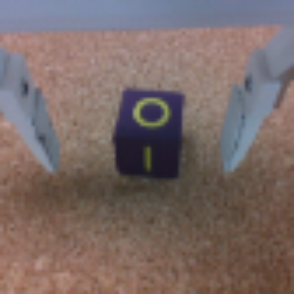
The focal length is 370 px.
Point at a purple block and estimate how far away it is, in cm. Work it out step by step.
Position in the image: (148, 138)
Opposite edges: (144, 172), (151, 92)
Size in the image = sqrt((151 - 144)**2 + (172 - 92)**2) = 80 px
Real size ~ 4.4 cm
Distance = focal length * real size / size in the image = 370 * 4.4 / 80 = 20.4 cm
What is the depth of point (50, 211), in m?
0.197
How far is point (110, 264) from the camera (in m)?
0.178
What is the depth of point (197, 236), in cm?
18.8
